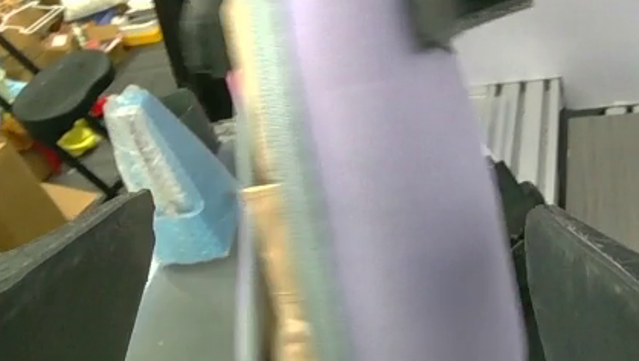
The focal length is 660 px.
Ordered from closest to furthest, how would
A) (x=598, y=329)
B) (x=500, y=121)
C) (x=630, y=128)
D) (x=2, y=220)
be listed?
(x=598, y=329), (x=630, y=128), (x=500, y=121), (x=2, y=220)

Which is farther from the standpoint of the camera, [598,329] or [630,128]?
[630,128]

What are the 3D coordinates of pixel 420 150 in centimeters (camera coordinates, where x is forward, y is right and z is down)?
(14.1, 2.2, -0.7)

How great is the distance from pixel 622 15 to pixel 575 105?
0.14 m

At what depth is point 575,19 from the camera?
2.376ft

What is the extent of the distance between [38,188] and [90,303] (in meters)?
1.19

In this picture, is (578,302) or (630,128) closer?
(578,302)

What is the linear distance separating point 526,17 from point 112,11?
10.113ft

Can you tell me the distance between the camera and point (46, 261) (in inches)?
4.11

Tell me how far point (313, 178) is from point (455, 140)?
34 mm

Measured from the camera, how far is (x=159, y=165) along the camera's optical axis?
28.67 inches

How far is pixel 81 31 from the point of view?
3416mm

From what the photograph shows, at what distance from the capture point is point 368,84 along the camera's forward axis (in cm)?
13.7

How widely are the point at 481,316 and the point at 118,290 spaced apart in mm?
79

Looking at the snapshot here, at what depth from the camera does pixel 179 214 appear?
2.496 feet

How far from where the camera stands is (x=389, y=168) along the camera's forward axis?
139 millimetres

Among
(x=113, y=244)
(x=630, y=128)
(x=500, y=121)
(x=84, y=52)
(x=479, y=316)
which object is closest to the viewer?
(x=113, y=244)

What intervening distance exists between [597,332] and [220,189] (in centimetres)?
70.6

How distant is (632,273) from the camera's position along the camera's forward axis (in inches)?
3.84

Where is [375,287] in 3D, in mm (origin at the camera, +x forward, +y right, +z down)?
(140, 12, 22)

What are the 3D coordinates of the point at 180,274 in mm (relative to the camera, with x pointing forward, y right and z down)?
(801, -164, 111)

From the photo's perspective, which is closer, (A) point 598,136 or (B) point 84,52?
(A) point 598,136

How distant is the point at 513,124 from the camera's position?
767 mm
